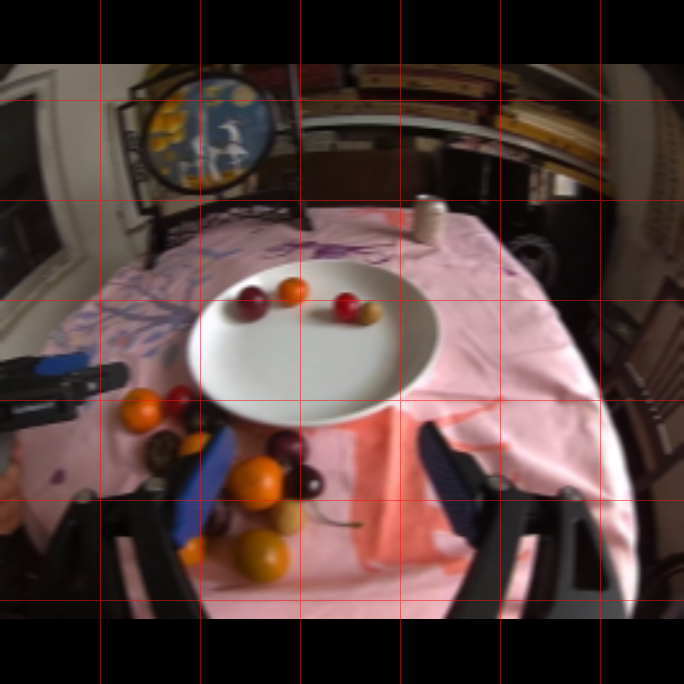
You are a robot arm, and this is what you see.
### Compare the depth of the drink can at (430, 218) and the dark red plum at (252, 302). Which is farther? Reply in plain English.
For the drink can at (430, 218) versus the dark red plum at (252, 302), the deeper object is the drink can.

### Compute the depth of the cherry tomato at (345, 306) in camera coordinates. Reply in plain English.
The camera is separated from the cherry tomato at (345, 306) by 0.31m.

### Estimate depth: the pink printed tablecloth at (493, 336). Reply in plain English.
The z-distance from the camera to the pink printed tablecloth at (493, 336) is 0.29m.

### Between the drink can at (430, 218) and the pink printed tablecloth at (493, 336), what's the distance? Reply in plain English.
Straight-line distance, the drink can at (430, 218) to the pink printed tablecloth at (493, 336): 0.29m.

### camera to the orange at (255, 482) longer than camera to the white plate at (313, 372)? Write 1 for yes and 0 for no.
0

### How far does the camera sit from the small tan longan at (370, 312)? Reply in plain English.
The camera is separated from the small tan longan at (370, 312) by 0.30m.

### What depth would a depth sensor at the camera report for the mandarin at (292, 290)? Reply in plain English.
The distance from the camera to the mandarin at (292, 290) comes out to 0.33m.

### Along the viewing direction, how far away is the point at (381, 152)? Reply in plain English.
From the viewpoint of this photo, the point at (381, 152) is 1.02m away.

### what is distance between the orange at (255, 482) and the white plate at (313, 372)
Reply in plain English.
The direct distance between the orange at (255, 482) and the white plate at (313, 372) works out to 0.13m.

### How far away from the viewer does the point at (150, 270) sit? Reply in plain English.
The depth of the point at (150, 270) is 0.51m.

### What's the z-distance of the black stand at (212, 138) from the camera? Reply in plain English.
From the viewpoint of this photo, the black stand at (212, 138) is 0.45m away.

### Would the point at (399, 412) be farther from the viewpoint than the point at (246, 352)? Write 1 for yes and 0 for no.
0

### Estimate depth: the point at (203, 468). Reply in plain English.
The distance between the lens and the point at (203, 468) is 0.08m.

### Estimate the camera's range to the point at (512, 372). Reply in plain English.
The estimated depth of the point at (512, 372) from the camera is 0.25m.

